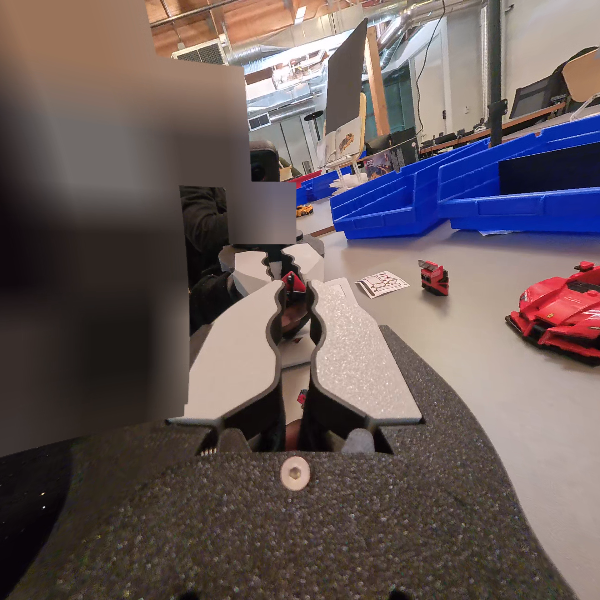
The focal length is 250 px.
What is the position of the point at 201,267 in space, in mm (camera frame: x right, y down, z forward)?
(-256, -86, 656)

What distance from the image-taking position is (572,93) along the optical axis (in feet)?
4.662

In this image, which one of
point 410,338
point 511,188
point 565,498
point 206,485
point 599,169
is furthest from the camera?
point 511,188

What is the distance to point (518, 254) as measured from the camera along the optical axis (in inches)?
12.11

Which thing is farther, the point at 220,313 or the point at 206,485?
the point at 220,313

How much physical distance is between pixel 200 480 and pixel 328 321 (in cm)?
6.4

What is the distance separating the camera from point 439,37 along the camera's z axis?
4.399 m

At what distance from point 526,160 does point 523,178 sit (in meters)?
0.027

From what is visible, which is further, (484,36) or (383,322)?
(484,36)

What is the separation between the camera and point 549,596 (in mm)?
40

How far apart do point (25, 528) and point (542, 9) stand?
20.609 ft

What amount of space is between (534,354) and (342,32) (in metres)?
5.405

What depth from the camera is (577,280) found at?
20.2cm

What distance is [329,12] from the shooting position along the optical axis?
381.9 cm

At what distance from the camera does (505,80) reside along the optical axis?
4.108 metres

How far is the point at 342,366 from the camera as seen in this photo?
79 millimetres

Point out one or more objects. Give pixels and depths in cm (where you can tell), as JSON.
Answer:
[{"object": "yellow lego car", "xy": [304, 209]}, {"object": "small red-and-black sub-assembly", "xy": [435, 279], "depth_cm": 27.3}, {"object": "built red lego car", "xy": [558, 311], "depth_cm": 18.0}, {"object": "sticker sheet", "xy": [381, 283], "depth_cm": 34.5}]

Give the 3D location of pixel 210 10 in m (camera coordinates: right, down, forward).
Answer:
(-1.208, -3.916, 3.409)
